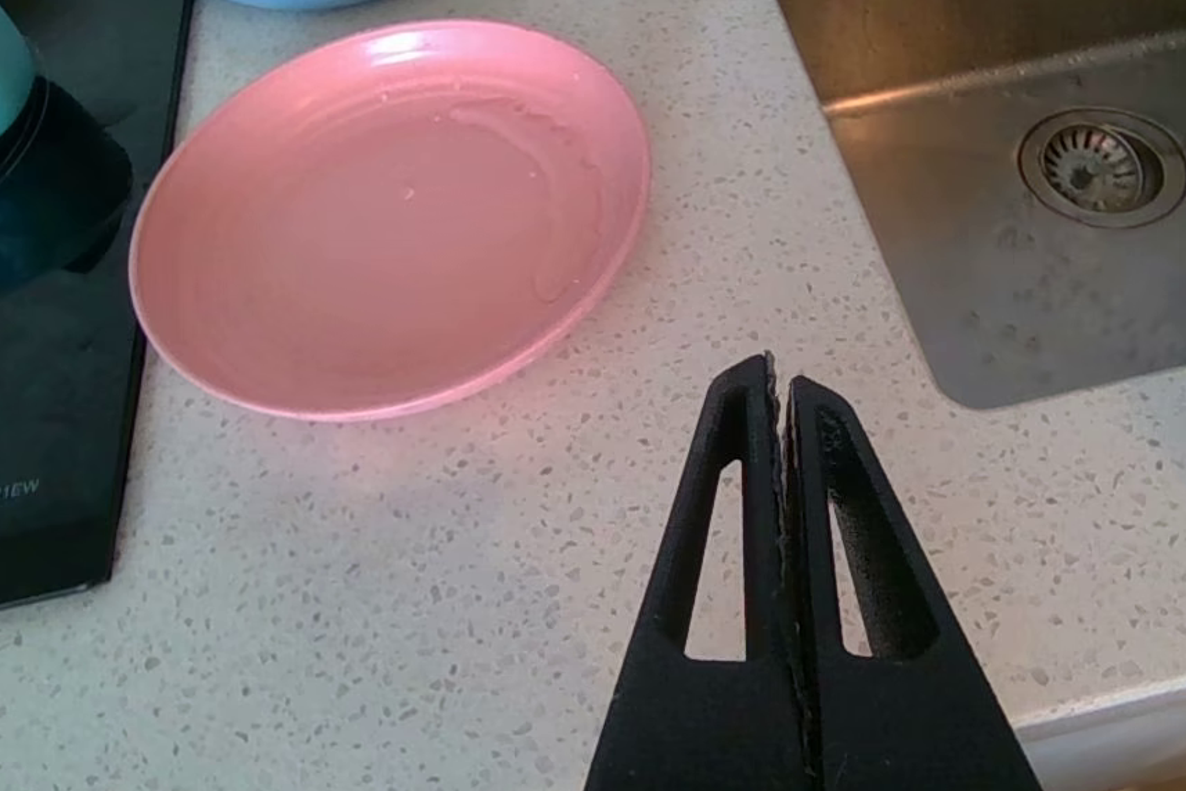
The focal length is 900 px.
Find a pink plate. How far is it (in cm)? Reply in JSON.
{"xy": [392, 216], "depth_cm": 36.5}
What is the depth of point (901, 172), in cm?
63.7
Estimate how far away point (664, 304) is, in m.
0.34
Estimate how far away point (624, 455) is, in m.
0.31
